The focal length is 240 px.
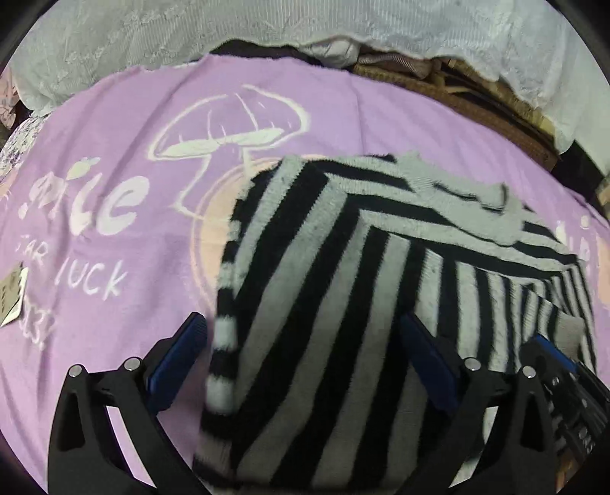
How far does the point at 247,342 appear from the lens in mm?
91

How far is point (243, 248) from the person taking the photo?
0.361 feet

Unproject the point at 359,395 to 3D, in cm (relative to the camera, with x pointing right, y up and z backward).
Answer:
(2.6, -6.6, -9.0)

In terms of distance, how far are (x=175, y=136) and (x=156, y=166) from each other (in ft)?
0.14

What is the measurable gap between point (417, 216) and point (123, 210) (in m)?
0.22

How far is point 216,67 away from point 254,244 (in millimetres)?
328

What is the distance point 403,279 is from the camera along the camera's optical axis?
123mm

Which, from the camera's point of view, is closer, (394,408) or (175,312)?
(394,408)

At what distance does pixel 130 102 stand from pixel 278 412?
37.4cm

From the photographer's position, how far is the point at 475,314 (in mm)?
106

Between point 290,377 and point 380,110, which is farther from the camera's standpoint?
point 380,110

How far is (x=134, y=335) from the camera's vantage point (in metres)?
0.10

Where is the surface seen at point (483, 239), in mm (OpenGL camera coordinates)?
(151, 9, -153)

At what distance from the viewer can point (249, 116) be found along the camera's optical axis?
206 millimetres

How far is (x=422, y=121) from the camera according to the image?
0.21 metres

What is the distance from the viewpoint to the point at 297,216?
0.11m

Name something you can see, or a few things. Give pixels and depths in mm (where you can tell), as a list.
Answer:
- purple blanket (114, 213): 139 mm
- paper tag (13, 297)

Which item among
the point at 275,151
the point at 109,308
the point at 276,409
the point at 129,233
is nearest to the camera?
the point at 276,409
